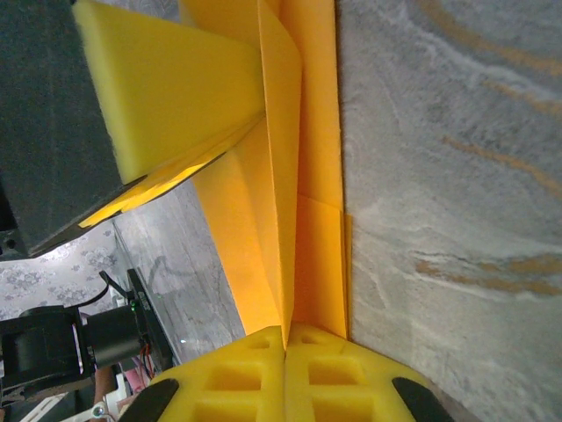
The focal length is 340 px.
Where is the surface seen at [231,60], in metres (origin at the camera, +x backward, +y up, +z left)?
(-0.076, 0.034, 0.011)

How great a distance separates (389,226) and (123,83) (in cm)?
5.7

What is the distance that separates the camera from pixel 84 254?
2.160ft

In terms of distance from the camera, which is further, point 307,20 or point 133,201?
point 133,201

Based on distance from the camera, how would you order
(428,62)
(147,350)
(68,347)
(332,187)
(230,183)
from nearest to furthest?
(428,62)
(332,187)
(230,183)
(68,347)
(147,350)

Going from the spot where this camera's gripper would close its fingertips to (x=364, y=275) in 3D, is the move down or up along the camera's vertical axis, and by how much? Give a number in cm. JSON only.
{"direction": "up", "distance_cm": 2.2}

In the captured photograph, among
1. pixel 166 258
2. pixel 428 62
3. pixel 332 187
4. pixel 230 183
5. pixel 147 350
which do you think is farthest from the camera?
pixel 147 350

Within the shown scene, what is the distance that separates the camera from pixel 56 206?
7.3 cm

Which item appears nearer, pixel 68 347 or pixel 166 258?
pixel 166 258

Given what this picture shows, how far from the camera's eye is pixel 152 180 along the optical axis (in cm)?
7.7

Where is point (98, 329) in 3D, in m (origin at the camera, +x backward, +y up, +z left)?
(-0.382, -0.132, 0.206)

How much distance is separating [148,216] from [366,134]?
0.27 meters

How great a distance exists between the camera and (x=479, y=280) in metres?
0.05

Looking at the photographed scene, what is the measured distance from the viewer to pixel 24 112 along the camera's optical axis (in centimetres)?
7.0

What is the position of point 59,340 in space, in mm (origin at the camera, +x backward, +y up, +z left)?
(-350, -133, 230)

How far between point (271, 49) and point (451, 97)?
3.8 centimetres

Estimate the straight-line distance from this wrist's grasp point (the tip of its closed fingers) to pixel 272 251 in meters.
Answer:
0.03

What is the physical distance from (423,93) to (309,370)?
5.5cm

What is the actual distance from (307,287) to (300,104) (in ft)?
0.15

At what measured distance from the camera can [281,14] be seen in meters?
0.08

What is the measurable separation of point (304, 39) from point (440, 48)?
31 mm

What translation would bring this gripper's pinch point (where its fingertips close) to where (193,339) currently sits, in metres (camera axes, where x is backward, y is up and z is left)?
(-0.141, -0.053, 0.062)

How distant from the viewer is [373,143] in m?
0.07

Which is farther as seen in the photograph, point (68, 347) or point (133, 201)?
point (68, 347)

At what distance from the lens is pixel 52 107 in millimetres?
67

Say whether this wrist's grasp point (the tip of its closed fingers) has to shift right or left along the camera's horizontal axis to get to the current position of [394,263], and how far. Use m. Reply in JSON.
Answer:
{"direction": "right", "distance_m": 0.021}

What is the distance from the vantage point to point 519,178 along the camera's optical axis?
44 millimetres
